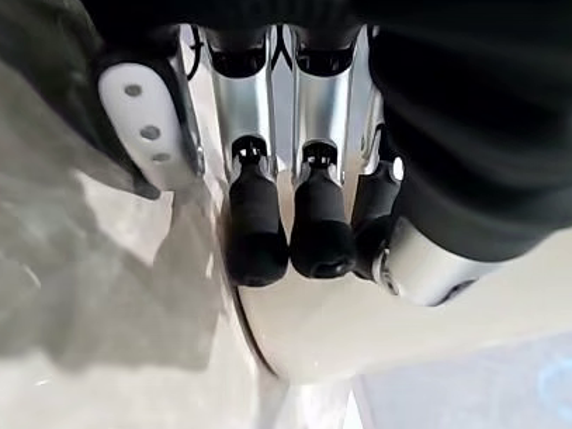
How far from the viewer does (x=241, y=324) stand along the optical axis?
6.98 inches

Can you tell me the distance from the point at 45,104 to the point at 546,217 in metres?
0.098

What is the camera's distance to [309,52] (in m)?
0.117

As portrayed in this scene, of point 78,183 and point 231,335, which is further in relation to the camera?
point 231,335

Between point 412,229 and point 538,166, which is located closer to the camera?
point 538,166

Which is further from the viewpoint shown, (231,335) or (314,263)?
(231,335)

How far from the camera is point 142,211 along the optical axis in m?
0.121

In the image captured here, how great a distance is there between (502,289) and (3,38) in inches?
6.58

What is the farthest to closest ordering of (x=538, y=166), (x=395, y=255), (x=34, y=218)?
(x=395, y=255) > (x=34, y=218) > (x=538, y=166)

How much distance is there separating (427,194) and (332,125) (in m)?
0.064

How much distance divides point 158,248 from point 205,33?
2.34 inches

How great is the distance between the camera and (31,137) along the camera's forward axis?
9.0cm

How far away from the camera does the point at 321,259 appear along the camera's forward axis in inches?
4.99

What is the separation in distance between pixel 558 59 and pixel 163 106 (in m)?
0.071

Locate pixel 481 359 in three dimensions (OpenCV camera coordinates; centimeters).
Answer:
(20.1, 14.9, 44.5)

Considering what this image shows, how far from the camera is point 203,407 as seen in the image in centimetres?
13.0

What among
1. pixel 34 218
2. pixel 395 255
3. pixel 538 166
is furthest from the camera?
pixel 395 255

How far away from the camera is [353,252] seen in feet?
0.425

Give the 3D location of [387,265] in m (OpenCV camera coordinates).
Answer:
(0.027, 0.014, 0.117)

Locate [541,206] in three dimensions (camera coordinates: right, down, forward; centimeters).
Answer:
(3.7, -0.1, 6.3)

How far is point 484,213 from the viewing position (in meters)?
0.068

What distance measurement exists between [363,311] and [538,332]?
67mm

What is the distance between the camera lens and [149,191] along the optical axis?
126mm
